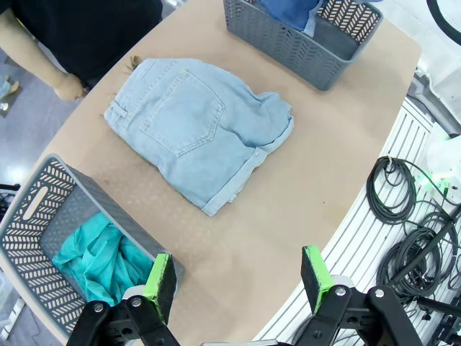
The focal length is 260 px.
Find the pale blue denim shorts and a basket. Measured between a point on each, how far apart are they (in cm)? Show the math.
Pale blue denim shorts: at (186, 114), depth ≈ 41.9 cm
Basket: at (346, 24), depth ≈ 52.0 cm
Gap across the image ≈ 44.9 cm
Depth gap = 52.0 - 41.9 = 10.1 cm
Distance = √(gap across the image² + depth gap²) = √(44.9² + 10.1²) = 46.0 cm
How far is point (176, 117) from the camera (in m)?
0.422
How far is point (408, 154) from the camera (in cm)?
63.8
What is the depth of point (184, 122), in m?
0.417
